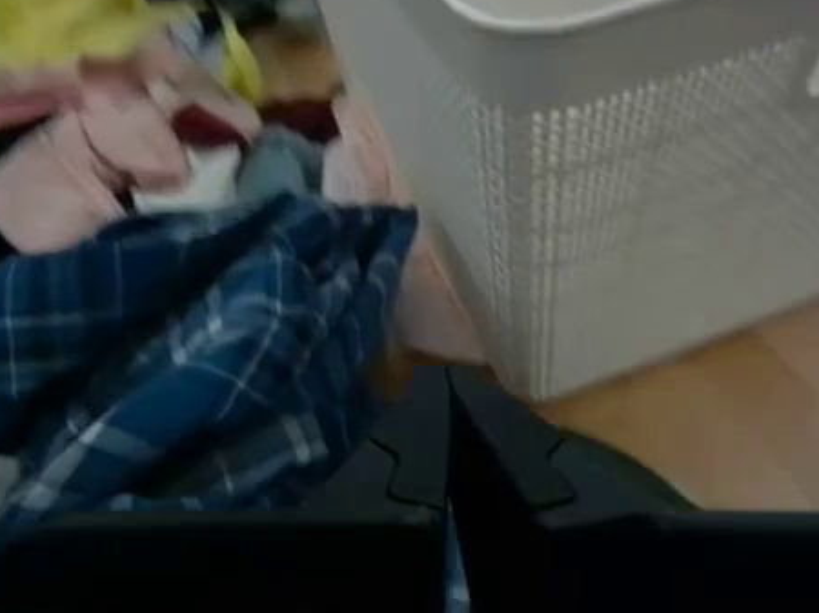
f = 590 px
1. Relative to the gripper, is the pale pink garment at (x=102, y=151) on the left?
yes
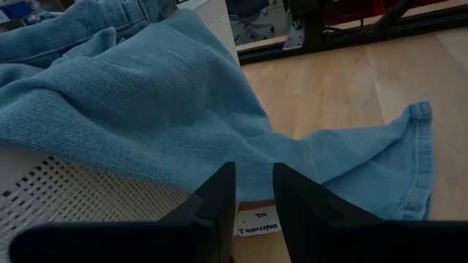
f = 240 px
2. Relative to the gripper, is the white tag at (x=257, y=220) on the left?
no
